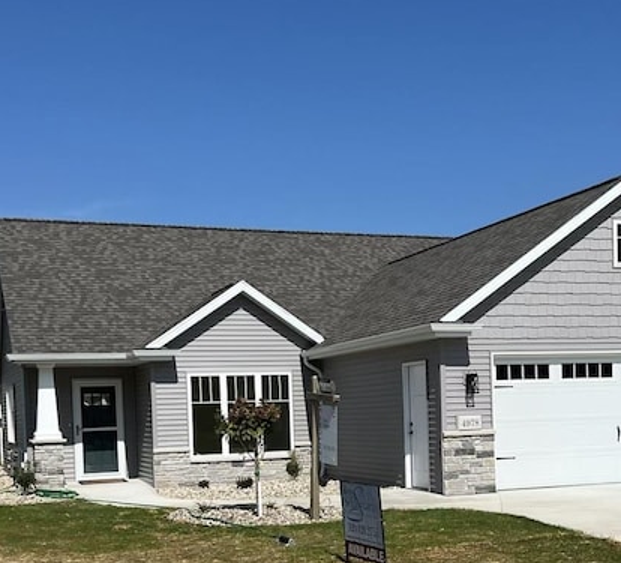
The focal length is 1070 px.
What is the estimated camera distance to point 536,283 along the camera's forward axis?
19.5 m

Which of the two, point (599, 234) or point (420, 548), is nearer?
point (420, 548)

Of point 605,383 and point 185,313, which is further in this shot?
point 185,313

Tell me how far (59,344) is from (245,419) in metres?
7.39

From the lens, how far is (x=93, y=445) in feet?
78.2

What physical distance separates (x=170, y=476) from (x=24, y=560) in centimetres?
933

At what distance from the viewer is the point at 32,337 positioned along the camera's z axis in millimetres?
23062

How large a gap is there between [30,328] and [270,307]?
5196 millimetres

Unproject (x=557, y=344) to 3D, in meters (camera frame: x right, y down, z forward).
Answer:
(4.54, 1.16, 19.54)

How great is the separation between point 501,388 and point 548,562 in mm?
7531

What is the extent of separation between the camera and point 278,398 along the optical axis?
23541 millimetres

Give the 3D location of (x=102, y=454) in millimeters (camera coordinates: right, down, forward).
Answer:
(-4562, 3787, 23892)

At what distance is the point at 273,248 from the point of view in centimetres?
2934

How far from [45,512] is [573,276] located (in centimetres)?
1024

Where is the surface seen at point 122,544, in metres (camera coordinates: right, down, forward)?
(-2.46, 3.43, 14.26)

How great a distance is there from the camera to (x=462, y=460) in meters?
18.7

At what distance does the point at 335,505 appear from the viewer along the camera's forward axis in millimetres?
17988

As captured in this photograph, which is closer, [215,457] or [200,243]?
[215,457]

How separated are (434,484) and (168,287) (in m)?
9.79

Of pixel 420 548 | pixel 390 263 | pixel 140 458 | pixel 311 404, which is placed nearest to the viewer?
pixel 420 548

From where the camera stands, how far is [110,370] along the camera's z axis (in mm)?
24068

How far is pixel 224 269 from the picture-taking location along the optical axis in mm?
27591

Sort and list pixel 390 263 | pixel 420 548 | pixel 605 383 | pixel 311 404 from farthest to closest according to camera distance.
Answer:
pixel 390 263 > pixel 605 383 > pixel 311 404 > pixel 420 548
